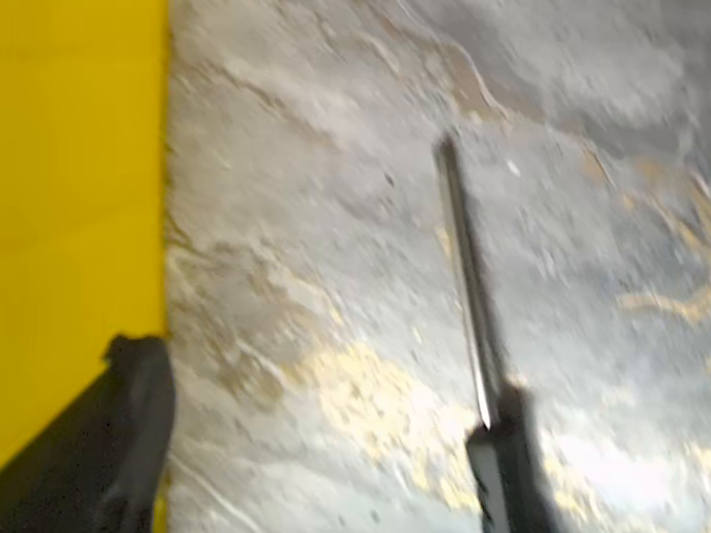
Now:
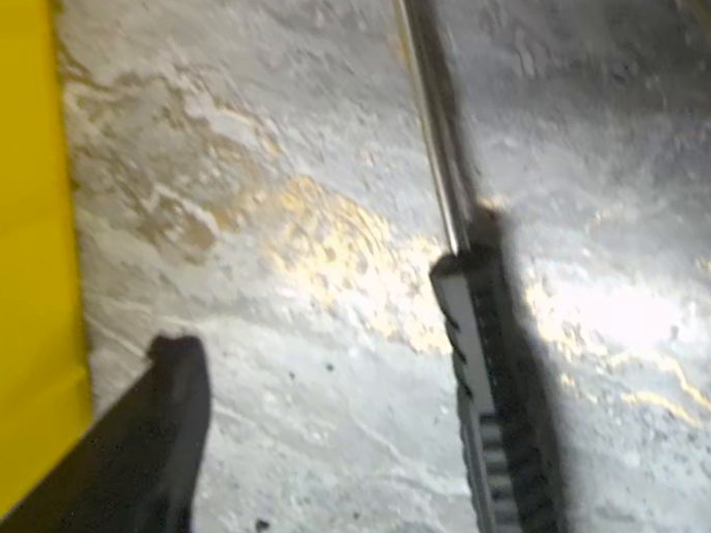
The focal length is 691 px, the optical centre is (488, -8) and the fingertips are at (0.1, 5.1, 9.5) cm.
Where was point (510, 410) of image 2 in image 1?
out of view
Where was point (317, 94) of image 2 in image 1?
[377, 275]
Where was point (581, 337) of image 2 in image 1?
[589, 505]
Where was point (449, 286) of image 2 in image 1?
[480, 452]
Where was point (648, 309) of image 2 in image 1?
[645, 485]
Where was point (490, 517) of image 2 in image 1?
out of view
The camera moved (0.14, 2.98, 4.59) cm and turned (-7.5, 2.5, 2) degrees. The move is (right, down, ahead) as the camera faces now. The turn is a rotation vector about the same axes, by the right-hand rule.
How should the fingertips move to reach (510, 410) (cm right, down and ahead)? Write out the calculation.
Match in image 1: out of view, so can't triangulate
Depth ≈ 15.3 cm
Right of the camera ≈ 0.5 cm
Down from the camera ≈ 8.6 cm
From the fingertips = (right, down, depth) - fingertips = (0.5, 8.6, 15.3) - (0.1, 5.1, 9.5) = (0.4, 3.5, 5.8) cm
Between the fingers? no
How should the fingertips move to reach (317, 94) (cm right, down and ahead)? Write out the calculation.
Match in image 1: (377, 275)
Lens distortion: small, but non-square pixels can throw off triangulation
Depth ≈ 17.1 cm
Right of the camera = (x - centre x) × depth / focal length = (317 - 488) × 17.1 / 691 = -4.2 cm
Down from the camera = (y - centre y) × depth / focal length = (94 - (-8)) × 17.1 / 691 = 2.5 cm
From the fingertips = (right, down, depth) - fingertips = (-4.2, 2.5, 17.1) - (0.1, 5.1, 9.5) = (-4.3, -2.6, 7.6) cm
Between the fingers? no
